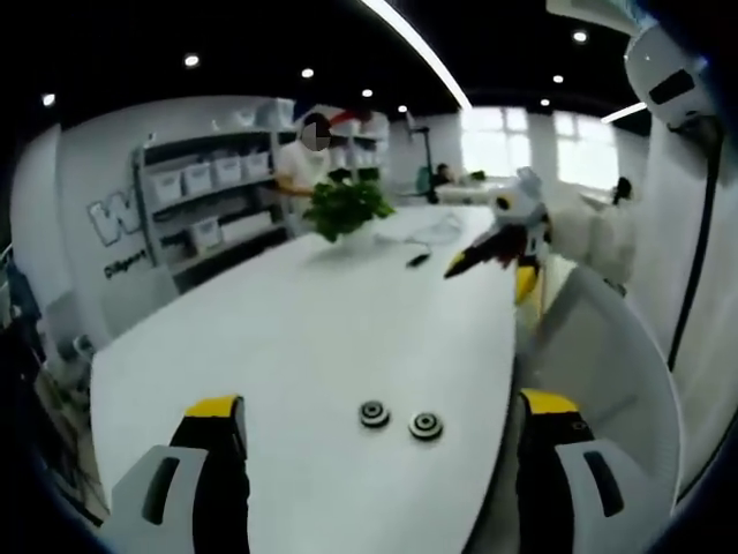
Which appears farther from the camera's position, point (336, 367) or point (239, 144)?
point (239, 144)

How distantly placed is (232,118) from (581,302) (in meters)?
2.783

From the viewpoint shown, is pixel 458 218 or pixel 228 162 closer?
pixel 458 218

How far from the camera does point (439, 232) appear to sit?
3.677 ft

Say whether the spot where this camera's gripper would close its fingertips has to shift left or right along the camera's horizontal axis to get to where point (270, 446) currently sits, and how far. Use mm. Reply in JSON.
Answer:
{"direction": "left", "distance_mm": 153}

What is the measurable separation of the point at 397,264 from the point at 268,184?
2.702 meters

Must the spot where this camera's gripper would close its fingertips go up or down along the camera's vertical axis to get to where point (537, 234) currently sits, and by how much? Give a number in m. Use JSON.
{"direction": "up", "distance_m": 0.127}

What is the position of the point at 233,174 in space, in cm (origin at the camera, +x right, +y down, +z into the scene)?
(-131.9, -101.4, 183.3)

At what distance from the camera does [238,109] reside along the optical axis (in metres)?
2.118

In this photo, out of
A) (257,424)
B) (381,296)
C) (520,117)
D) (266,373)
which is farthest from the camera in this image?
(520,117)

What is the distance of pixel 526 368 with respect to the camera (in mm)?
342

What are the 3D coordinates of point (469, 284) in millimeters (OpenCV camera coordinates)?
(258, 1, 636)

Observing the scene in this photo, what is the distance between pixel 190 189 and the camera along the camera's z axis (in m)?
1.529

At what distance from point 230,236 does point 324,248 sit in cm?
169.6

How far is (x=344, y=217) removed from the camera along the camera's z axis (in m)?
0.888

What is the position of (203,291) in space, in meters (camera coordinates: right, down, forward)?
(-0.726, 0.031, 0.850)

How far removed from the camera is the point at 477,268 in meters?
0.727

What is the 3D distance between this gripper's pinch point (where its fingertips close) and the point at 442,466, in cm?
21.2

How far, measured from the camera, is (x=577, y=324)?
252 mm

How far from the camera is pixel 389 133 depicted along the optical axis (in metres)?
4.794

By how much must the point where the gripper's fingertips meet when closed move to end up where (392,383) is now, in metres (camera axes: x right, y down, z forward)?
(0.024, 0.101, 0.254)

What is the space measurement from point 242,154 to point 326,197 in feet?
7.452

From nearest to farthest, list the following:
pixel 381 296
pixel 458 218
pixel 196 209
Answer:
pixel 381 296 → pixel 458 218 → pixel 196 209

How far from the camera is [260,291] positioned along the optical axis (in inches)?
30.35

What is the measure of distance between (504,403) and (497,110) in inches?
218.39

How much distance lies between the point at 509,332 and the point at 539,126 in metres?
5.345

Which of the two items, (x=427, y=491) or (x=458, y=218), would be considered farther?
(x=458, y=218)
